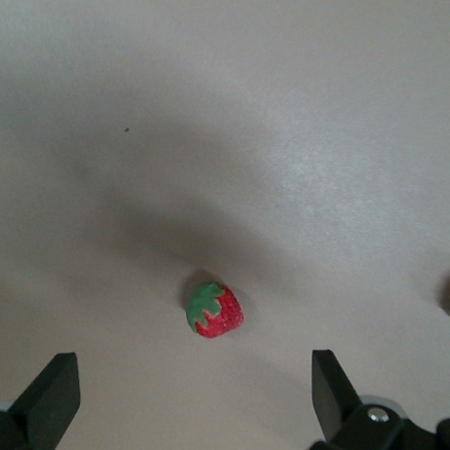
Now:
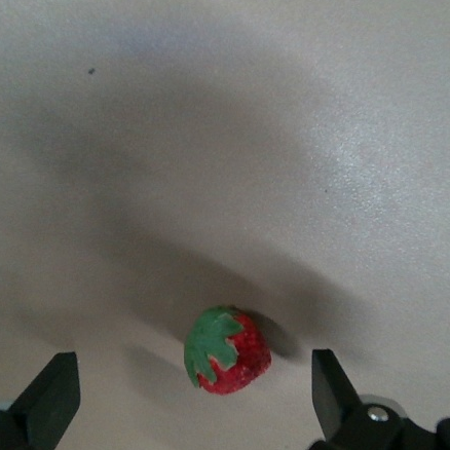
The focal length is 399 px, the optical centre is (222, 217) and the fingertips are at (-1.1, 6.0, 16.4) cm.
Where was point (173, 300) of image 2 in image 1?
[176, 275]
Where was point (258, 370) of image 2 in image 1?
[234, 321]
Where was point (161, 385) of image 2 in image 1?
[169, 332]
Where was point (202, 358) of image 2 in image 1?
[199, 312]
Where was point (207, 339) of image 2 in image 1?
[201, 300]
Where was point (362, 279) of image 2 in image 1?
[302, 264]
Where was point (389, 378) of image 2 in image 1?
[324, 331]
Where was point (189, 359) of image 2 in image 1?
[190, 313]
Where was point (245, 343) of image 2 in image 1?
[225, 302]
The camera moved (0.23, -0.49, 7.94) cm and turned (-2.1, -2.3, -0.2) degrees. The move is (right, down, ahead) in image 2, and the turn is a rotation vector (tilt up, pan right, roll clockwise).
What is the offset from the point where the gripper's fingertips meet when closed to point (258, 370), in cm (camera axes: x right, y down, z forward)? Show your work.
In image 1: (234, 321)
Lens distortion: small
Corrected for the turn = (234, 321) rotated by (2.1, 2.3, 0.2) degrees = (250, 306)
Parallax in y = 306 - 370 = -64 px
Pixels from centre = 306 - 217 = 89 px
Depth = (focal length * move down - pixels from centre * move ahead) / parallax = (399 * (-0.49) - 89 * 7.94) / (-64) = (-195.51 - 706.66) / (-64) = -902.17 / (-64) = 14.1 cm
Right of the camera = (x - centre x) * depth / focal length = (258 - 222) * 14.1 / 399 = 1.3 cm
Down from the camera = (y - centre y) * depth / focal length = (370 - 217) * 14.1 / 399 = 5.4 cm
Offset = (right, down, depth) - fingertips = (1.3, 5.4, 14.1) - (-1.1, 6.0, 16.4) = (2.4, -0.6, -2.3) cm
Would the fingertips close on that exact spot? maybe
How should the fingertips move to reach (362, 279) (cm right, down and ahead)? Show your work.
In image 1: (302, 264)
Lens distortion: small
Corrected for the turn = (302, 264) rotated by (2.1, 2.3, 0.2) degrees = (318, 250)
Parallax in x = 318 - 362 = -44 px
Pixels from centre = 318 - 222 = 96 px
Depth = (focal length * move right - pixels from centre * move ahead) / parallax = (399 * 0.23 - 96 * 7.94) / (-44) = (91.77 - 762.24) / (-44) = -670.47 / (-44) = 15.2 cm
Right of the camera = (x - centre x) * depth / focal length = (362 - 222) * 15.2 / 399 = 5.3 cm
Down from the camera = (y - centre y) * depth / focal length = (279 - 217) * 15.2 / 399 = 2.4 cm
Offset = (right, down, depth) - fingertips = (5.3, 2.4, 15.2) - (-1.1, 6.0, 16.4) = (6.4, -3.6, -1.2) cm
Would the fingertips close on that exact spot? no
